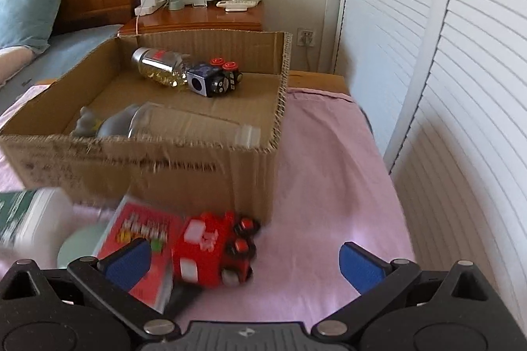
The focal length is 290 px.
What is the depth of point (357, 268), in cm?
11.0
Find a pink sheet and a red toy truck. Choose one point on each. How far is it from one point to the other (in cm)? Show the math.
Pink sheet: at (335, 195), depth ≈ 24.0 cm
Red toy truck: at (213, 251), depth ≈ 16.8 cm
Offset in the image plane ≈ 9.9 cm
Depth offset = 24.0 − 16.8 = 7.2 cm
Total distance = √(offset in the image plane² + depth offset²) = √(9.9² + 7.2²) = 12.2 cm
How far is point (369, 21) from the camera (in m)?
0.763
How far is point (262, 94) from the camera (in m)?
0.332
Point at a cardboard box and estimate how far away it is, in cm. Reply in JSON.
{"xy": [193, 177], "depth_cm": 18.6}
